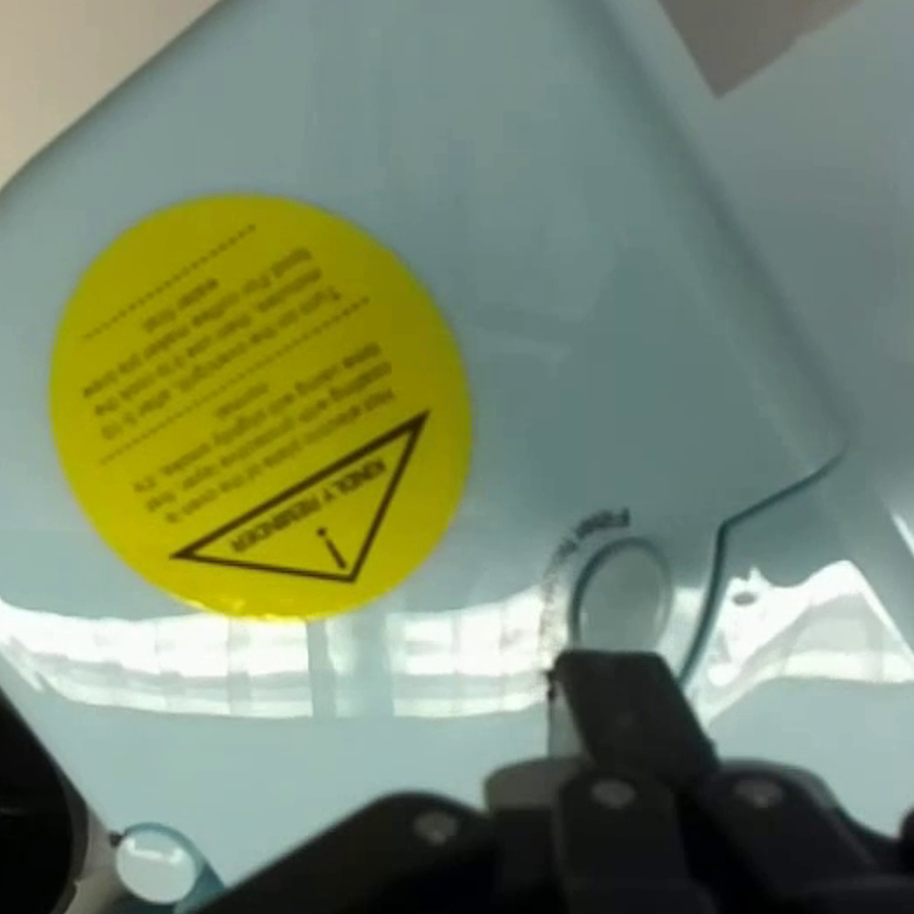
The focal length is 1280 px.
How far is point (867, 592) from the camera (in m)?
0.183
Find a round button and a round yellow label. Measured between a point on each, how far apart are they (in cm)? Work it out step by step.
Round button: pixel (622, 603), depth ~ 18.7 cm
Round yellow label: pixel (260, 411), depth ~ 18.7 cm
Offset across the image ~ 6.0 cm
Depth offset = 18.7 - 18.7 = 0.0 cm
Total distance = sqrt(offset across the image**2 + depth offset**2) = sqrt(6.0**2 + 0.0**2) = 6.0 cm
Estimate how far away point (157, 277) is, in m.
0.183
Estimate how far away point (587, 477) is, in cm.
18.2
